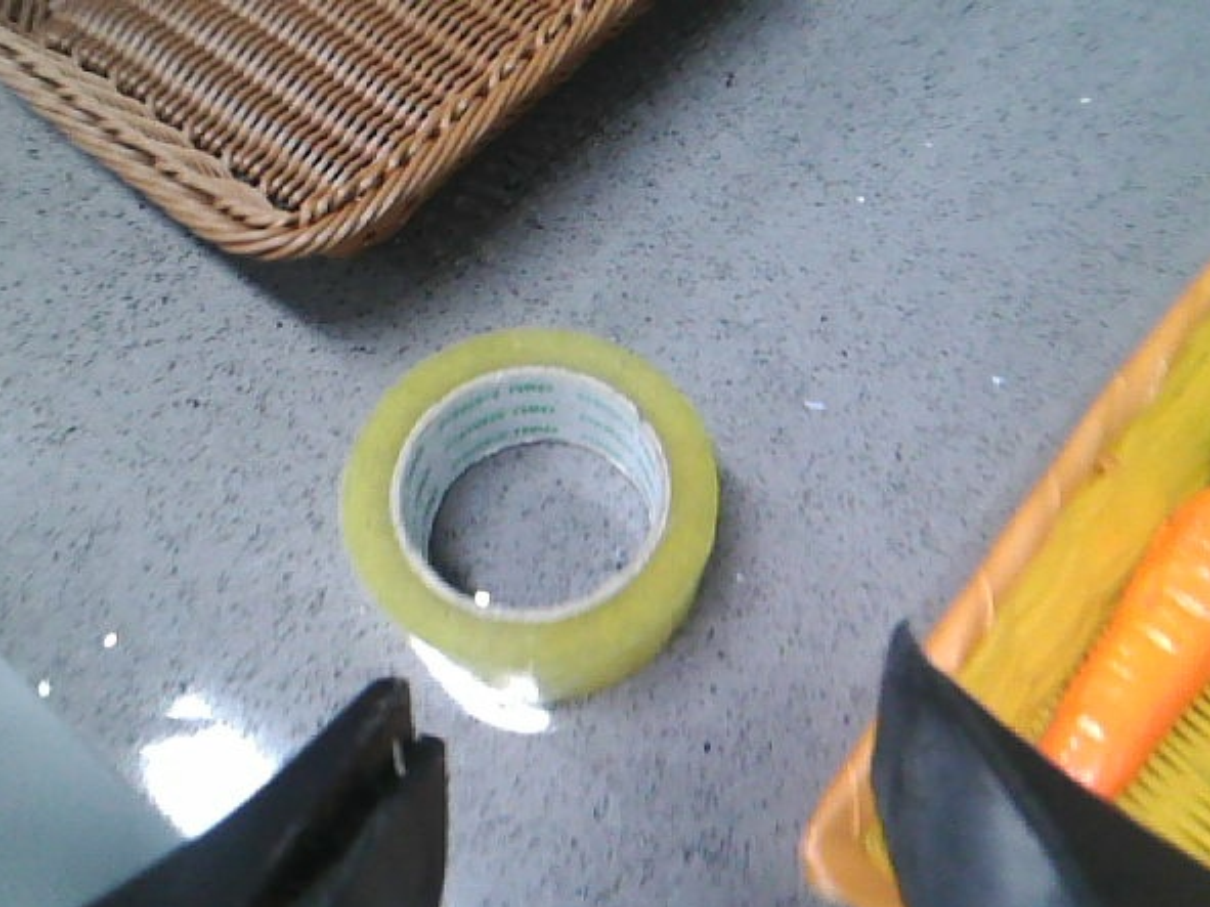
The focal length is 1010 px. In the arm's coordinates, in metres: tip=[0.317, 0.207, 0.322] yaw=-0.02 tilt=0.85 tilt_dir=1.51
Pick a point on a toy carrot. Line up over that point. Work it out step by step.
Toy carrot: at (1208, 582)
Going straight down, the gripper lands at: (630, 903)
Gap right in the picture ≈ 0.167 m
Gap up in the picture ≈ 0.080 m
Picture right, in the arm's axes = (cos(yaw), sin(yaw)) = (cos(-0.02), sin(-0.02)) = (1.000, -0.020)
Picture up, in the arm's axes = (-sin(yaw), cos(yaw)) = (0.020, 1.000)
Move = gap right · picture right + gap up · picture up = 0.167 · (1.000, -0.020) + 0.080 · (0.020, 1.000) = (0.169, 0.077) m
New position = tip + move = (0.317, 0.207) + (0.169, 0.077) = (0.486, 0.284) m
Distance to move = √(0.169² + 0.077²) = 0.186 m
Lined up to begin with (within 0.02 m)? 0.186 ≥ 0.02, so no
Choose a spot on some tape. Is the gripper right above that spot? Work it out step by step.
Tape: at (500, 390)
Going straight down, the gripper lands at: (630, 903)
Gap right in the picture ≈ -0.040 m
Gap up in the picture ≈ 0.144 m
Picture right, in the arm's axes = (cos(yaw), sin(yaw)) = (cos(-0.02), sin(-0.02)) = (1.000, -0.020)
Picture up, in the arm's axes = (-sin(yaw), cos(yaw)) = (0.020, 1.000)
Move = gap right · picture right + gap up · picture up = -0.040 · (1.000, -0.020) + 0.144 · (0.020, 1.000) = (-0.037, 0.145) m
New position = tip + move = (0.317, 0.207) + (-0.037, 0.145) = (0.280, 0.352) m
Distance to move = √((-0.037)² + 0.145²) = 0.150 m
Lined up (within 0.02 m)? 0.150 ≥ 0.02, so no
